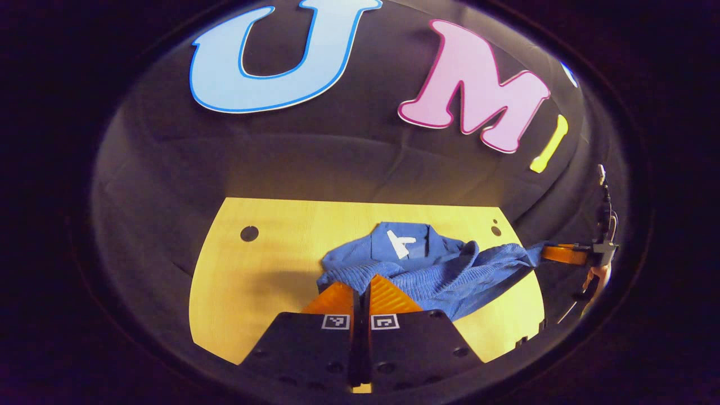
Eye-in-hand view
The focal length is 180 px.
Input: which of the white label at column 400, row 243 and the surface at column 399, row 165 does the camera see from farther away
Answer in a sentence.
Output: Between the white label at column 400, row 243 and the surface at column 399, row 165, the object deeper in the scene is the white label at column 400, row 243.
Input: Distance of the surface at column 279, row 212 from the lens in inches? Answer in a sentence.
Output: The surface at column 279, row 212 is at a depth of 18.1in.
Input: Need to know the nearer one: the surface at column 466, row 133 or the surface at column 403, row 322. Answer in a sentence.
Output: Looking at the surface at column 466, row 133 and the surface at column 403, row 322, what sits nearer the lens is the surface at column 403, row 322.
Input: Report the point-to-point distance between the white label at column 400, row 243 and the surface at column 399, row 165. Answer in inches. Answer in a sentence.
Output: The distance separating the white label at column 400, row 243 and the surface at column 399, row 165 is roughly 9.0in.
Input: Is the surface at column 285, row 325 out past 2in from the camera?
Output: Yes.
